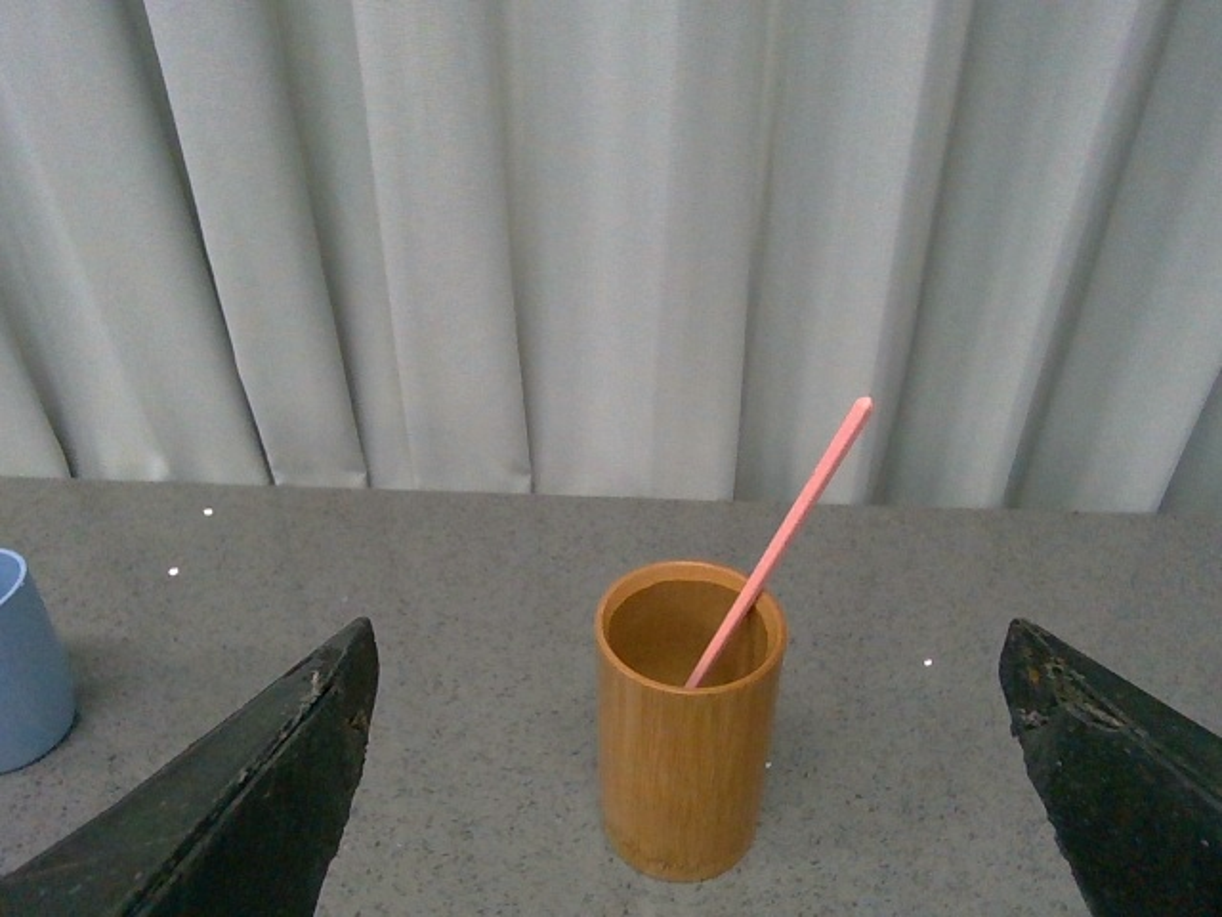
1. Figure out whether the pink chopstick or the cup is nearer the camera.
The pink chopstick
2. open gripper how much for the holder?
7.3 cm
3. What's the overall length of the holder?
14.6 cm
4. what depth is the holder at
30.6 cm
